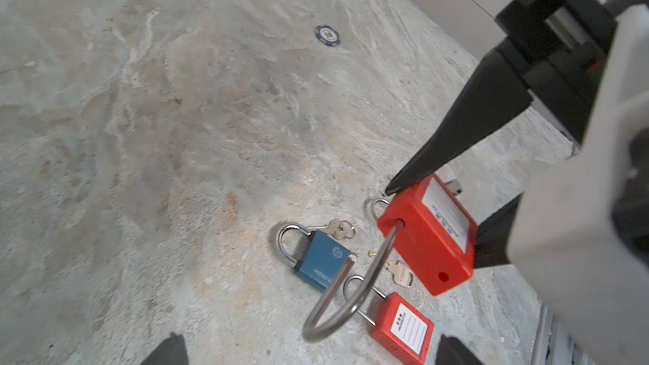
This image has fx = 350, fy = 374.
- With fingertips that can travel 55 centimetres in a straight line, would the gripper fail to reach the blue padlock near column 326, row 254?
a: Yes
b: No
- b
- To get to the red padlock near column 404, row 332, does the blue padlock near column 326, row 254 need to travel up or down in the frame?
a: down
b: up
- a
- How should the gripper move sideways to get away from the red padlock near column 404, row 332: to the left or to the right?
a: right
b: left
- b
